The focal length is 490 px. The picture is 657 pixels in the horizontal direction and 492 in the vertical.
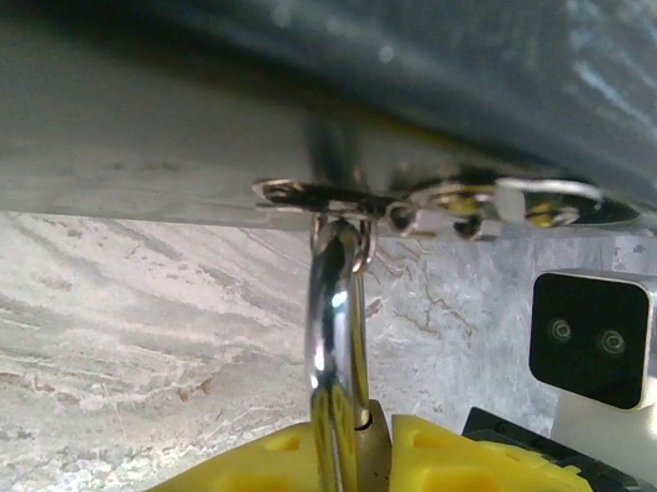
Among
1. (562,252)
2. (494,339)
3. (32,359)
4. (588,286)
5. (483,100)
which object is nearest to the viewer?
(483,100)

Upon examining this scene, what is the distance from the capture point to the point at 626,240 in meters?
0.63

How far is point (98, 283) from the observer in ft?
0.39

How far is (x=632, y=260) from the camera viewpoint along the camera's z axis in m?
0.62

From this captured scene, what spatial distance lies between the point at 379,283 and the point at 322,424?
0.469 ft

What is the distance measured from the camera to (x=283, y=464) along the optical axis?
7.1 centimetres

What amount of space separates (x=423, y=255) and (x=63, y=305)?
0.528 ft

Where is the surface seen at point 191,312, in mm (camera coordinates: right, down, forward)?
(-39, 19, 139)

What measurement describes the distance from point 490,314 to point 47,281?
251 millimetres

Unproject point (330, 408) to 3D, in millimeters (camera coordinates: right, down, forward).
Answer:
(0, 22, 66)

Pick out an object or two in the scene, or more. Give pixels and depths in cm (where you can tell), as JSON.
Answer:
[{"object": "silver shackle", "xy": [337, 324], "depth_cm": 6.4}, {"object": "hasp", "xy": [352, 195]}]

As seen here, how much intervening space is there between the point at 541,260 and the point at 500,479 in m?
0.33

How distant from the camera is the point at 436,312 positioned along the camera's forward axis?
245 mm

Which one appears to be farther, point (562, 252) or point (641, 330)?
point (562, 252)

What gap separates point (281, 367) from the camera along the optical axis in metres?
0.17

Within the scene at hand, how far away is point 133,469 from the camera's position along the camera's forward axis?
0.421 feet

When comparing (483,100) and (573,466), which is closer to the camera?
(483,100)

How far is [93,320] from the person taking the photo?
0.390ft
